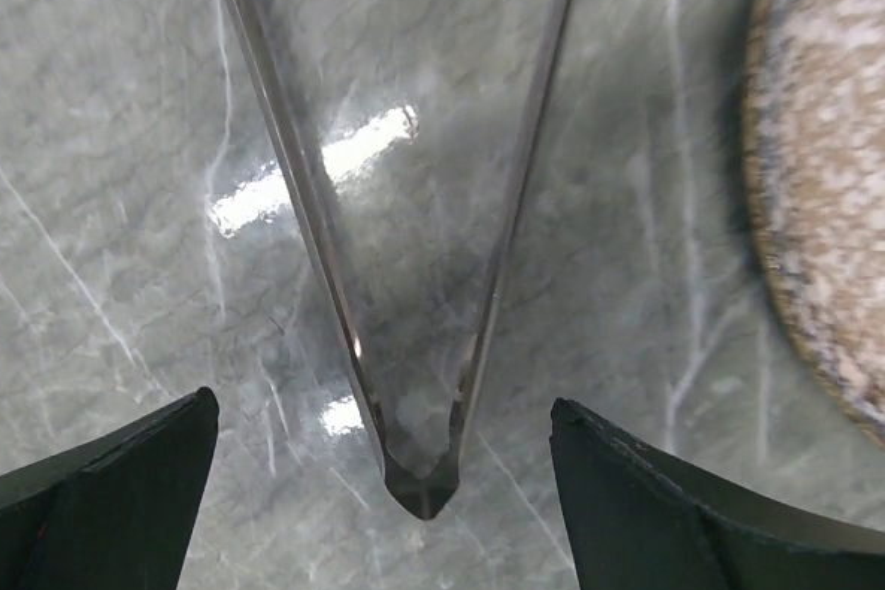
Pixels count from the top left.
- right of the claw: the speckled plate @ (817, 41)?
- yes
- How far forward along the approach axis does the speckled plate @ (817, 41) sit relative to the gripper's fingertips? [cm]
- approximately 6.9 cm
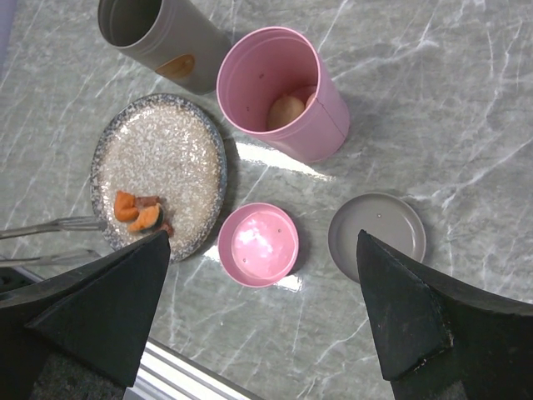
- right of the claw: the grey lid @ (380, 214)?
- yes
- How far forward along the approach axis does the pink cup @ (275, 62) sit relative to the gripper's fingertips? [cm]
- approximately 27.2 cm
